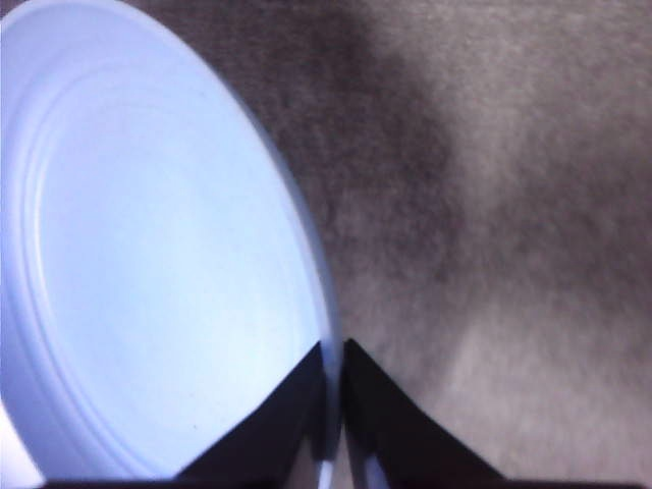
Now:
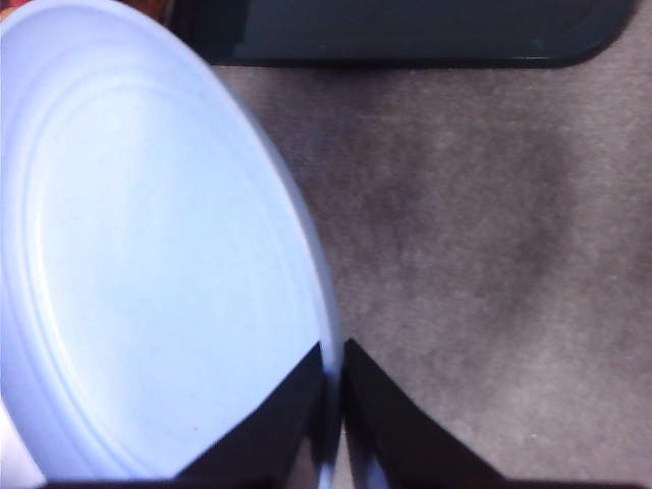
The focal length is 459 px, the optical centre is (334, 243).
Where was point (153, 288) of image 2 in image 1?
out of view
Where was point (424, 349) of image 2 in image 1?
[370, 344]
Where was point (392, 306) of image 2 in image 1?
hidden
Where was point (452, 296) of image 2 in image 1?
[405, 278]
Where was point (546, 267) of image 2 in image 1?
[536, 241]
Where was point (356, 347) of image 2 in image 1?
on the gripper
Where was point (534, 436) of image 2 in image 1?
[511, 459]
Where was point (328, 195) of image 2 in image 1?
hidden
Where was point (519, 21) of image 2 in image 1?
out of view
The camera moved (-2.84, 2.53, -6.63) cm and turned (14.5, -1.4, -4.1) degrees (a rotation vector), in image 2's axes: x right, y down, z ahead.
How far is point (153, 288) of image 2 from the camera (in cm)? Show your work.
Same point in image 1: out of view, so can't triangulate
Depth: about 17.0 cm
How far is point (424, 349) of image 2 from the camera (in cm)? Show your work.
Same point in image 1: (370, 344)
Lens distortion: small
With the camera's turn undone = (370, 344) rotated by (-14.5, 1.4, 4.1) degrees = (373, 479)
Disparity in y = 479 - 349 = 130 px
Pixels from centre = 479 - 243 = 236 px
Depth = (focal length * move down - pixels from centre * move ahead) / disparity = (459 * 2.53 - 236 * (-6.63)) / 130 = (1161.27 - (-1564.68)) / 130 = 2725.95 / 130 = 21.0 cm
